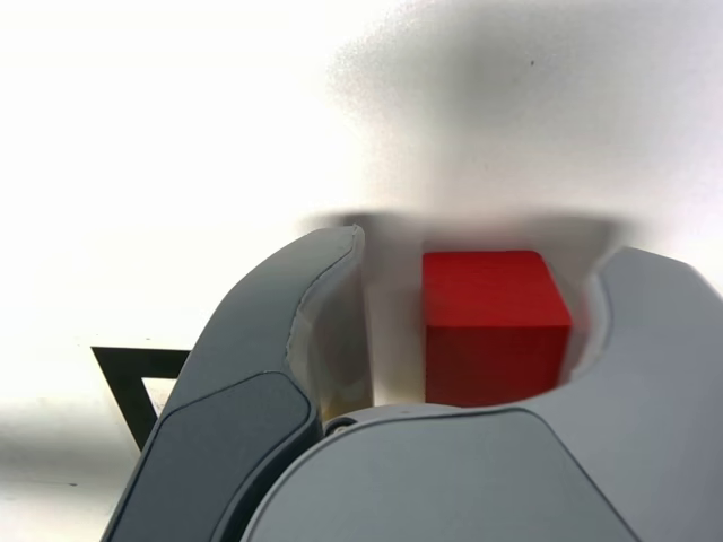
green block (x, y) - not in this picture
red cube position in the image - (494, 322)
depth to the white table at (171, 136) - 0.139 m
